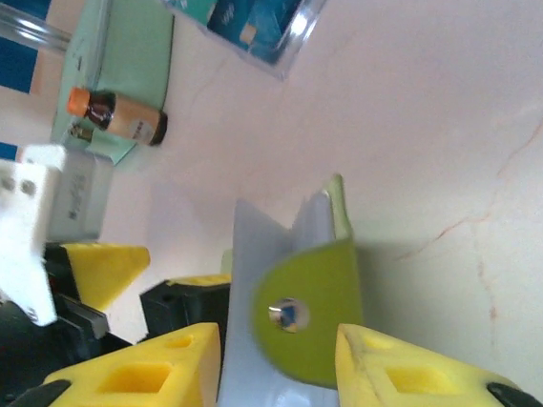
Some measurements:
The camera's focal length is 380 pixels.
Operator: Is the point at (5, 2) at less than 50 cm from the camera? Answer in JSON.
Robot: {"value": false}
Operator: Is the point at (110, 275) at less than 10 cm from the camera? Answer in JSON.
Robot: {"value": false}
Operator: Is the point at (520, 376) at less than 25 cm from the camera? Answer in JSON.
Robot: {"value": true}
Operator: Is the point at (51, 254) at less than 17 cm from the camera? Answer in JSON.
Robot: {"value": false}
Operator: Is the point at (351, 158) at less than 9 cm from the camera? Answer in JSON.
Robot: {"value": false}
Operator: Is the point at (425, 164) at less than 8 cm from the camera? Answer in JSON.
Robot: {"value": false}
